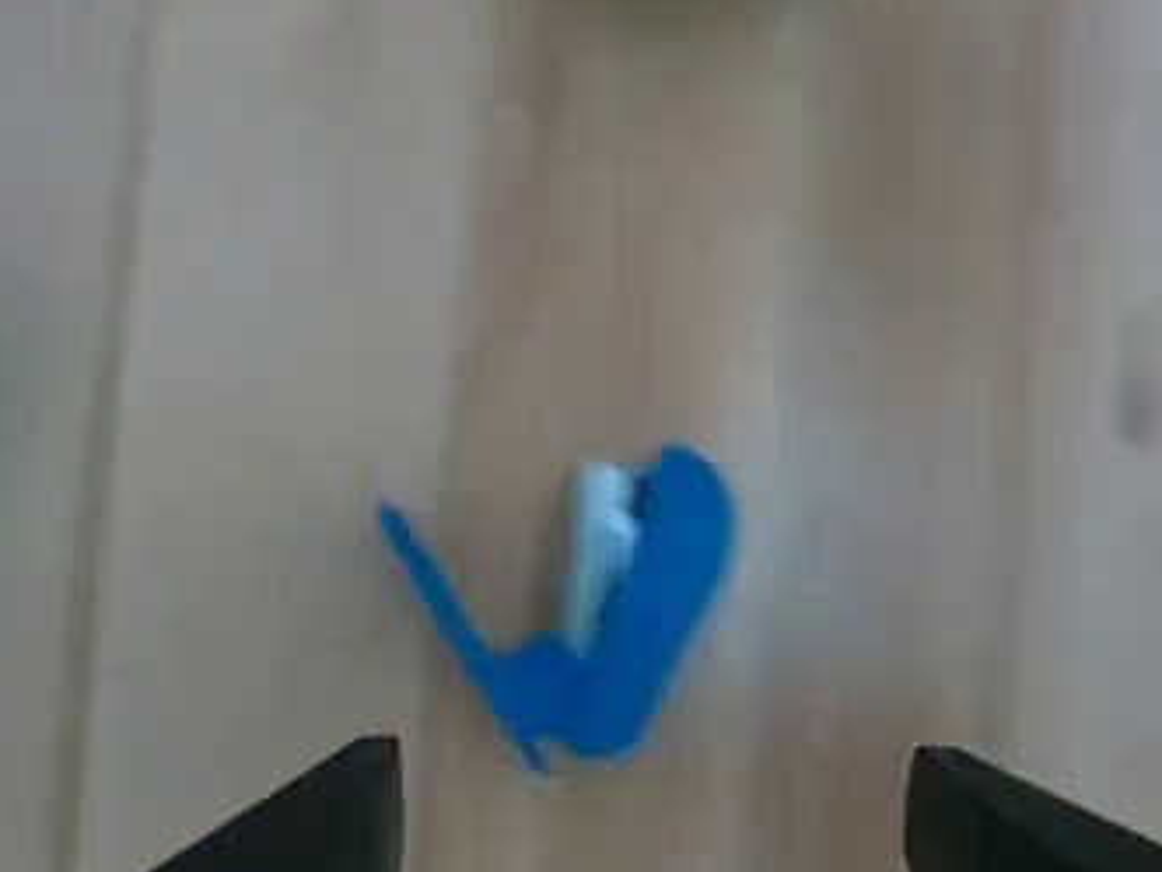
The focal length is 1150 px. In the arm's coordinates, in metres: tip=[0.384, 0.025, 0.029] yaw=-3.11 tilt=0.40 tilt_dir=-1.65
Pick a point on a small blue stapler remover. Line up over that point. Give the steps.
Small blue stapler remover: pixel (586, 625)
Spot straight below the gripper: (629, 757)
Gap right in the picture ≈ -0.005 m
Gap up in the picture ≈ 0.015 m
Picture right, in the arm's axes = (cos(yaw), sin(yaw)) = (cos(-3.11), sin(-3.11)) = (-1.000, -0.032)
Picture up, in the arm's axes = (-sin(yaw), cos(yaw)) = (0.032, -1.000)
Move = gap right · picture right + gap up · picture up = -0.005 · (-1.000, -0.032) + 0.015 · (0.032, -1.000) = (0.005, -0.015) m
New position = tip + move = (0.384, 0.025) + (0.005, -0.015) = (0.389, 0.010) m
Length of the move = √(0.005² + (-0.015)²) = 0.016 m
Lined up to begin with (within 0.02 m)? 0.016 < 0.02, so yes
